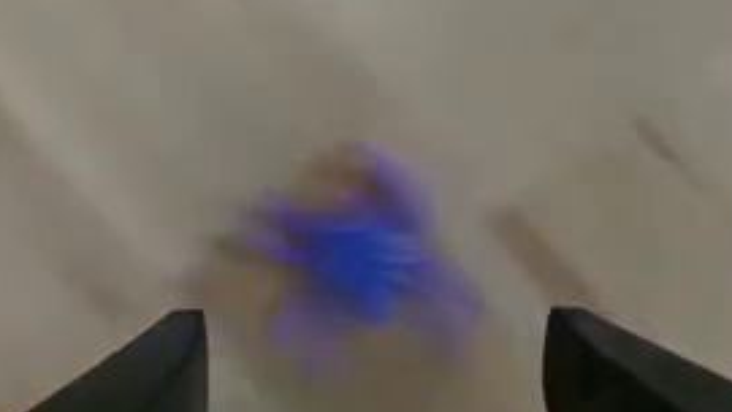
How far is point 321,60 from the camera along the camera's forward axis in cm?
12.3

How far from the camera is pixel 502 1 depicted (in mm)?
116

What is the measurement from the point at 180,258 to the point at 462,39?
0.055 meters

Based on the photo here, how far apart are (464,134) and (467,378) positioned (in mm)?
37

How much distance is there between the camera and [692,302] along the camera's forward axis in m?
0.124

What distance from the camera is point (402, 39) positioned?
12.0 cm

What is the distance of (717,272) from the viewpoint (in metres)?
0.122

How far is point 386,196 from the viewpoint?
0.418 feet

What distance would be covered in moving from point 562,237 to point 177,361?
2.38 inches

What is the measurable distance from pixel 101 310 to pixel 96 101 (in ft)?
0.114

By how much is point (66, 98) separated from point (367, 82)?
0.154 feet

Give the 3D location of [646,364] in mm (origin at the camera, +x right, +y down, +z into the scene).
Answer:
(28, 16, 90)

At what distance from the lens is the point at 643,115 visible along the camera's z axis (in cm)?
11.8

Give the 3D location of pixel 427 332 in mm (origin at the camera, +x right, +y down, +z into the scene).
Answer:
(9, 19, 133)

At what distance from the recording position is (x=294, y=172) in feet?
0.423

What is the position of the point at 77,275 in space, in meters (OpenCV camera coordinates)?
(-0.047, 0.011, 0.141)

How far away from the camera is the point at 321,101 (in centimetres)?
12.5

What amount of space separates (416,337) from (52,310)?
2.39 inches
